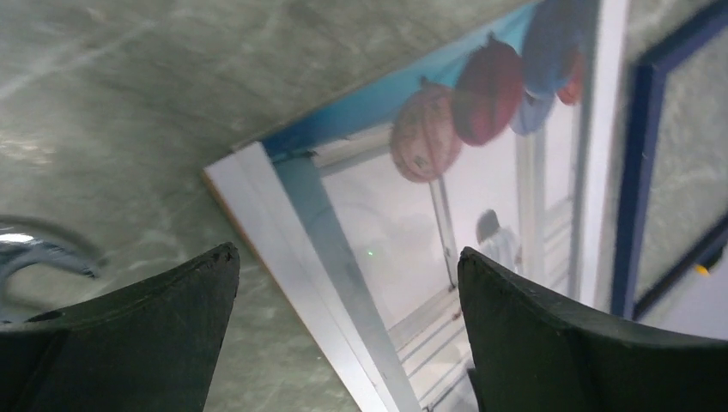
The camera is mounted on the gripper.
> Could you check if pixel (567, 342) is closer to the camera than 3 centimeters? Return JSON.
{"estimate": false}
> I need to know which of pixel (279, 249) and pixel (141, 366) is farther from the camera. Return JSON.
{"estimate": "pixel (279, 249)"}
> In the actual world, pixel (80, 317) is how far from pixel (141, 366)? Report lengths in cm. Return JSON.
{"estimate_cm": 1.8}
